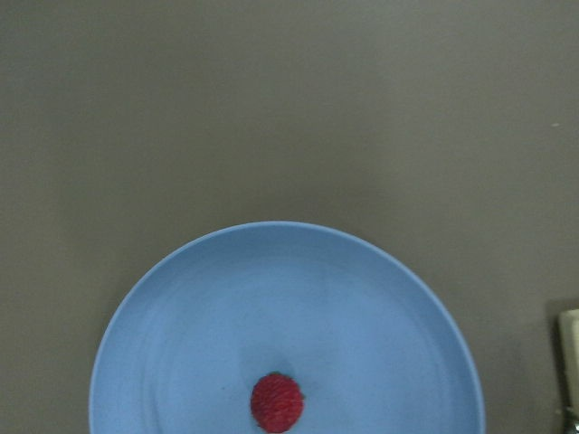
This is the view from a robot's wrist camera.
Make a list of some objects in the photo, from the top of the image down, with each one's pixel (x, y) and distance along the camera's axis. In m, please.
blue plate: [370, 348], 0.248 m
red raspberry: [277, 403], 0.247 m

